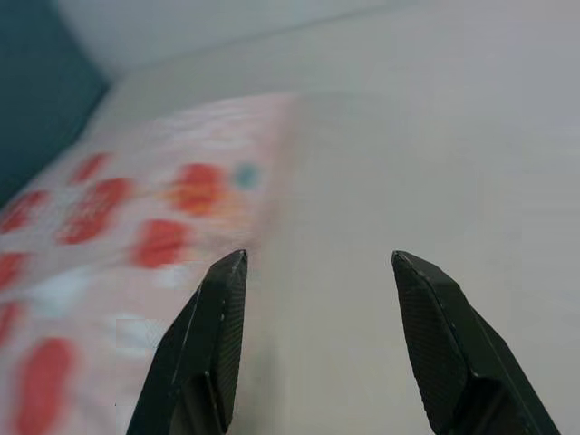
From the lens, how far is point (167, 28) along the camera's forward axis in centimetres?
83.2

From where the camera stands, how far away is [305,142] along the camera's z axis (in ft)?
1.784

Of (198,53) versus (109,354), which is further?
(198,53)

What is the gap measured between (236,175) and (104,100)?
609 mm

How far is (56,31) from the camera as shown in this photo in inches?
30.66

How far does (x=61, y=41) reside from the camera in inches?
30.93

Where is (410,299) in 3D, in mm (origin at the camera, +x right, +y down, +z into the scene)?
(31, 23, 98)

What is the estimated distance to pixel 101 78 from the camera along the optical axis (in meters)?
0.866

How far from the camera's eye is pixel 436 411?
0.271 ft

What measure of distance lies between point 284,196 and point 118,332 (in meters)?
0.255

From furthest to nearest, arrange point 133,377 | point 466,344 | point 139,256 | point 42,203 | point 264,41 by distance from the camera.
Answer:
1. point 264,41
2. point 42,203
3. point 139,256
4. point 133,377
5. point 466,344

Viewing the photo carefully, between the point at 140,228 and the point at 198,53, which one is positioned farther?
the point at 198,53

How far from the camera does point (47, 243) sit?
1.255 ft

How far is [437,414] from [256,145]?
435mm

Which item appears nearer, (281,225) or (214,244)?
(214,244)

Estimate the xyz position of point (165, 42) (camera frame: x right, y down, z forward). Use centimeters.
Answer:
(-30.6, -40.1, 85.1)

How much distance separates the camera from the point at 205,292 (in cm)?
8.6

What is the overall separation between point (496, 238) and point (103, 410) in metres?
0.390

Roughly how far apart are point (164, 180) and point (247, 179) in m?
0.100

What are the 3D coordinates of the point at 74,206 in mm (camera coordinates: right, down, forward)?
(-252, -8, 413)

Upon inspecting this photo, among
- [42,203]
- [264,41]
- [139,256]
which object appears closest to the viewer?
[139,256]

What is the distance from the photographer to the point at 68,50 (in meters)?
0.798

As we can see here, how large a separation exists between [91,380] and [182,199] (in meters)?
0.189
